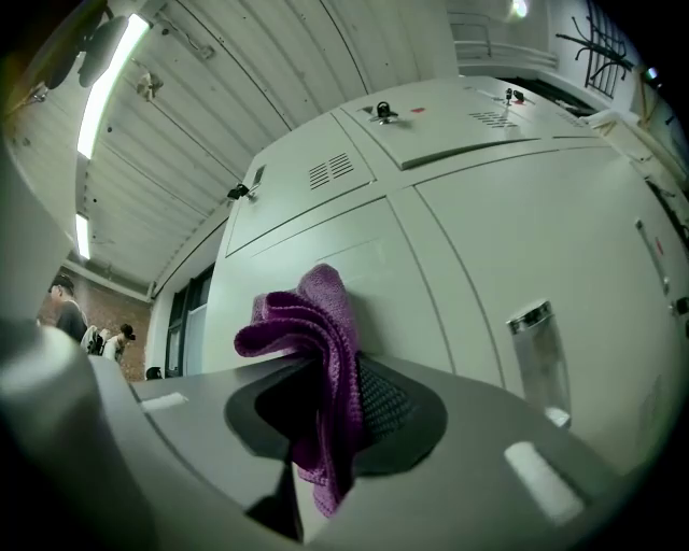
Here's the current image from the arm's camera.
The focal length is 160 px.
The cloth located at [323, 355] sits 9.3 centimeters from the camera.
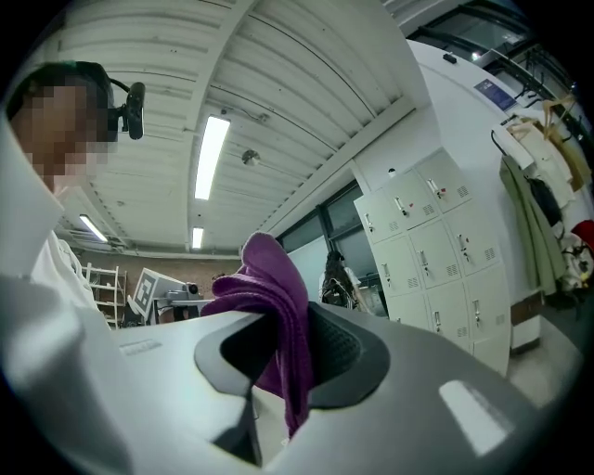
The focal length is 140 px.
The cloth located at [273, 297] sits 9.2 centimeters from the camera.
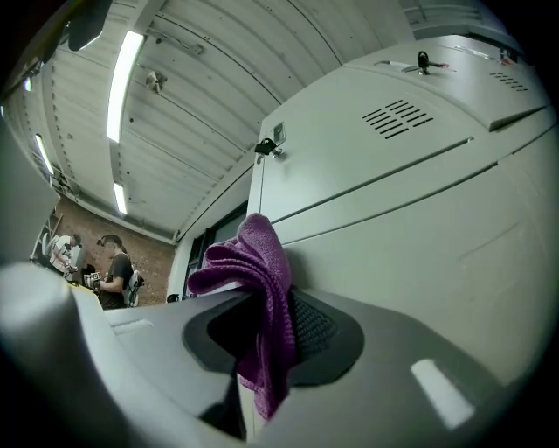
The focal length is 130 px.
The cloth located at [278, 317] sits 8.4 centimeters from the camera.
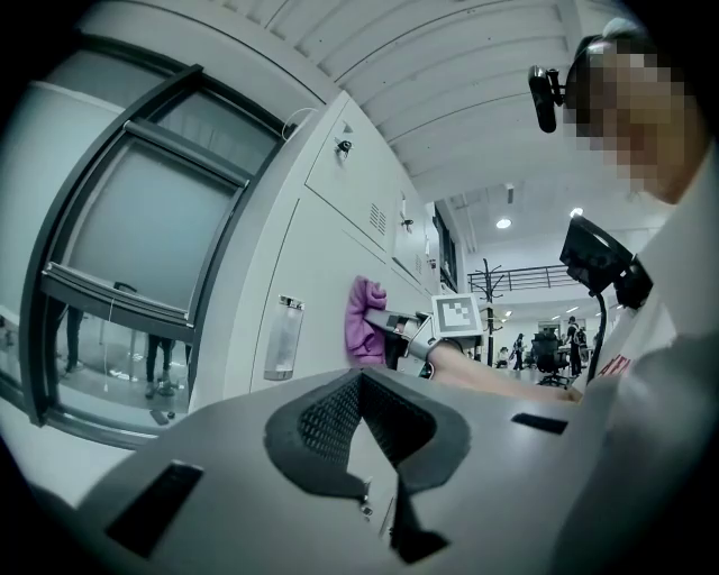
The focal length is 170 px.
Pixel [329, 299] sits 27.6 centimeters from the camera.
